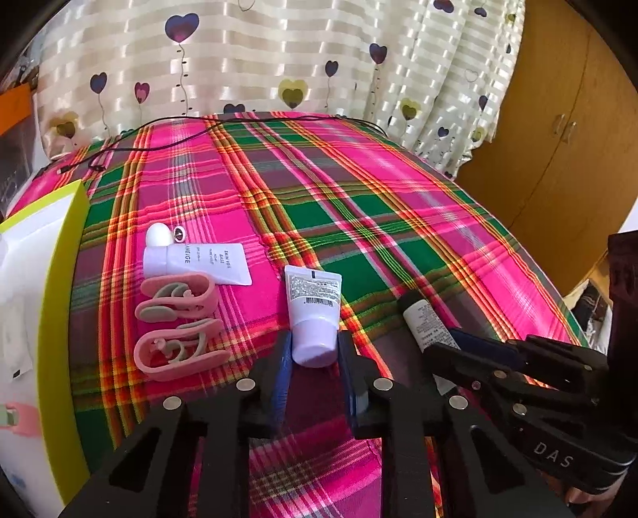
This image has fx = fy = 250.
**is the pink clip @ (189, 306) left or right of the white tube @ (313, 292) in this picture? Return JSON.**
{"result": "left"}

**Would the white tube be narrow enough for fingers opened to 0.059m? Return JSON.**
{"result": true}

